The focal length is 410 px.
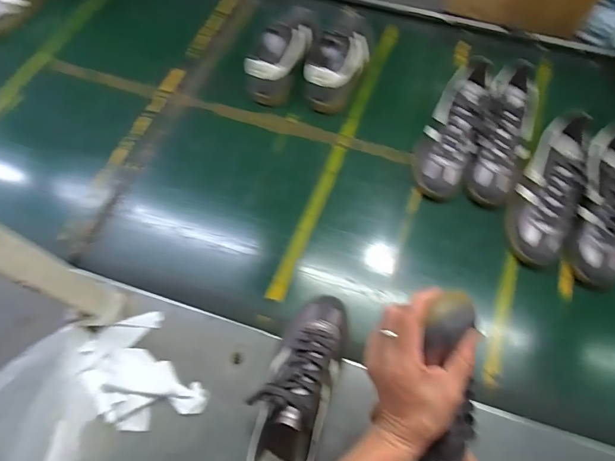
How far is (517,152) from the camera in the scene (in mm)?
714

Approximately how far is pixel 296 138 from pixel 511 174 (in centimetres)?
41.0

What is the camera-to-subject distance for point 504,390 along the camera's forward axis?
1147 millimetres

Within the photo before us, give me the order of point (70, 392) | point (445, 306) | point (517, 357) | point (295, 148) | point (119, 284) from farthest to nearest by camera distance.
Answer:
1. point (517, 357)
2. point (295, 148)
3. point (119, 284)
4. point (70, 392)
5. point (445, 306)

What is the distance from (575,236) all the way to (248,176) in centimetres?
59.7

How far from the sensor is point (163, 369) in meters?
0.610

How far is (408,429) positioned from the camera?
347mm

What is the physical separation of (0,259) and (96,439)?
11.22 inches

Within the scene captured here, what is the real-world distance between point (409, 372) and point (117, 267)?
22.15 inches

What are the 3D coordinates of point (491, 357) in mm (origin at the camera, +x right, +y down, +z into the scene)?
(290, 200, 622)

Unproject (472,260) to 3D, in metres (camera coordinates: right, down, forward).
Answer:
(0.294, 0.053, 0.703)

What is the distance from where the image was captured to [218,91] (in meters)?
0.912

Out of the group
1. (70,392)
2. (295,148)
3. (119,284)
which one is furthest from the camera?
(295,148)

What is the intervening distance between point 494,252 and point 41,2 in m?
1.214

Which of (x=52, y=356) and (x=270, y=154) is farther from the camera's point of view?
(x=270, y=154)

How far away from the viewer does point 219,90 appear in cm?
91.3

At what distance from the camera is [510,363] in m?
1.149

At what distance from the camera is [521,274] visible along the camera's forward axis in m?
1.017

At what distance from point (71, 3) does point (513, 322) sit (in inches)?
57.59

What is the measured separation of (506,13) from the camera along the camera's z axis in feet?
2.751

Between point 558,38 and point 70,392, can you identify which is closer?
point 70,392

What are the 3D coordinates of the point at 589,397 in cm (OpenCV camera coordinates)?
(66.4, 39.3, 90.6)

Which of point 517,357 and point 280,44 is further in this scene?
point 517,357
